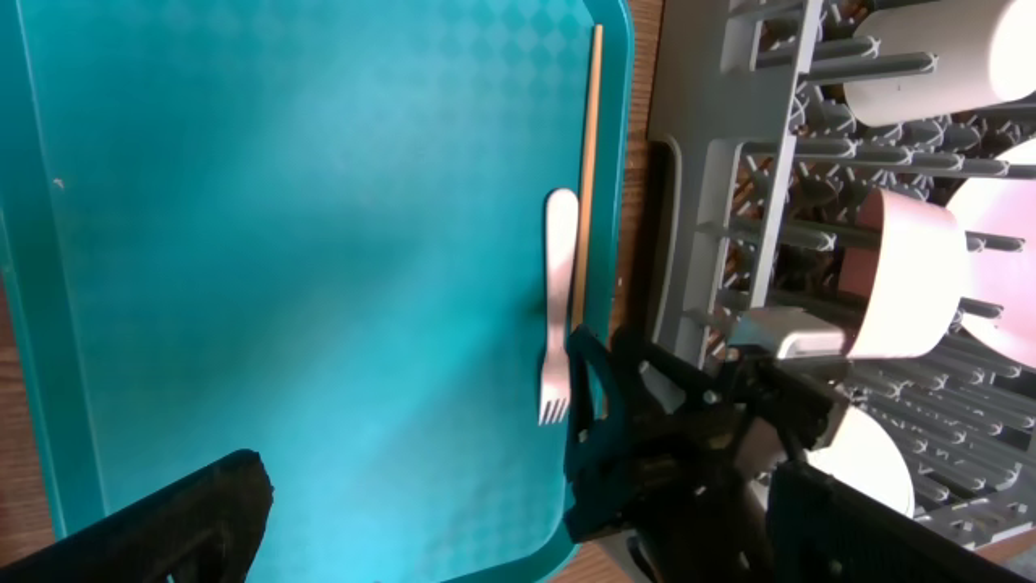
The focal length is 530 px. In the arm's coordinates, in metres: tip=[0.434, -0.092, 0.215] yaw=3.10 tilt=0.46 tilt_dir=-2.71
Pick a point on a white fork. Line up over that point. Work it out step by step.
White fork: pixel (562, 203)
Going straight down, the gripper lands at: (357, 263)
Offset right in the image ≈ 0.123 m
Offset up in the image ≈ 0.030 m
Image right, in the arm's axes = (cos(yaw), sin(yaw)) = (cos(3.10), sin(3.10)) = (-0.999, 0.042)
Image up, in the arm's axes = (-sin(yaw), cos(yaw)) = (-0.042, -0.999)
Move = offset right × image right + offset up × image up = 0.123 × (-0.999, 0.042) + 0.030 × (-0.042, -0.999) = (-0.124, -0.025) m
Goal = tip + move = (0.434, -0.092) + (-0.124, -0.025) = (0.310, -0.117) m
Distance to move = √((-0.124)² + (-0.025)²) = 0.126 m
Lined up already (within 0.02 m)? 0.126 ≥ 0.02, so no
